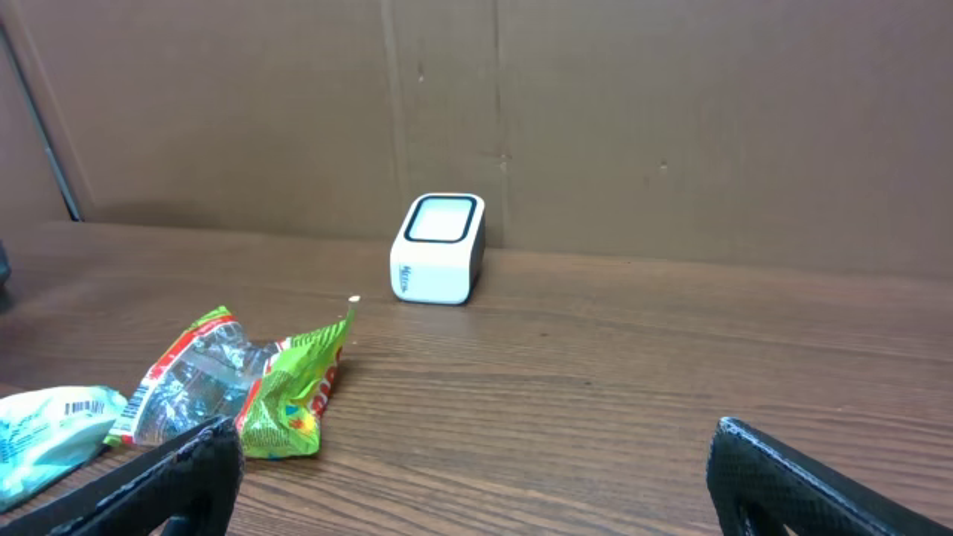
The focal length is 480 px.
Input: To close the horizontal gap between the teal packet at <57, 419> and the gripper by moving only the gripper, should it be shifted left or right?
Output: left
Input: From the camera's view, which way, right or left, would the teal packet at <57, 419> need to slide to meet the gripper?
Output: right
Input: The small barcode at <94, 407> lands on which side, left or right, if the image is flipped side-to-side?
Output: right
